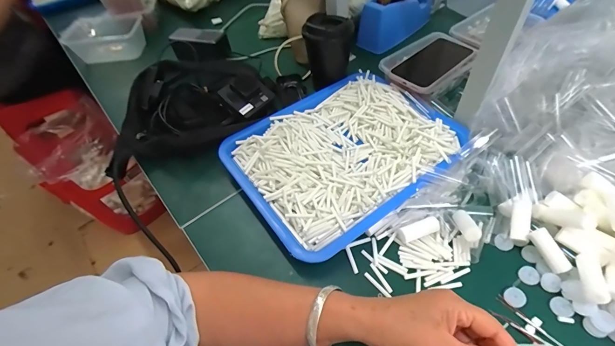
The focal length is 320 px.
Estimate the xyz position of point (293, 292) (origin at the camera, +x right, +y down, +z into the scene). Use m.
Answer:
(-0.014, 0.118, 0.312)

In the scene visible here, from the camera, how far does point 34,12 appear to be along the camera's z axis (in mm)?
789

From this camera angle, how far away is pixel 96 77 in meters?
0.74

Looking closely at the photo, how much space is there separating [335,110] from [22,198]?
1486 millimetres

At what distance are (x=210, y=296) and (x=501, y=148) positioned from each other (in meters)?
0.41

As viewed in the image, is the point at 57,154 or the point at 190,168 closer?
the point at 190,168

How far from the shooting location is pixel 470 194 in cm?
44.1

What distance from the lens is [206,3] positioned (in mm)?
781

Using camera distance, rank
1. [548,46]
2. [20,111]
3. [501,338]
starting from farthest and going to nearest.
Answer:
[20,111], [548,46], [501,338]

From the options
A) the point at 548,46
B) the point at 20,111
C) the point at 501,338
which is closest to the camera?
the point at 501,338

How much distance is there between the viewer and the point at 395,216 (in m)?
0.43

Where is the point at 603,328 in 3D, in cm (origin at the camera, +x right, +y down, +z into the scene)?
(30.5, 16.0, 32.6)

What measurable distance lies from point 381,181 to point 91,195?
36.47 inches

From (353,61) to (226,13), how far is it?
14.47 inches

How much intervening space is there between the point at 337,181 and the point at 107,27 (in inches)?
26.87

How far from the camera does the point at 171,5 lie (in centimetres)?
75.3

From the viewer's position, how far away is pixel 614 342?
1.069ft

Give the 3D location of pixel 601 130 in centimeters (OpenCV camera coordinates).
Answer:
(39.5, -5.7, 42.4)

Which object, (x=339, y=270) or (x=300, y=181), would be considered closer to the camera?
(x=339, y=270)

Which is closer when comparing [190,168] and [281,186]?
[281,186]

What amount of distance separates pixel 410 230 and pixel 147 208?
1.08m

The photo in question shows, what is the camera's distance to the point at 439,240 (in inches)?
15.91

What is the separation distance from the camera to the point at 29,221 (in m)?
1.28
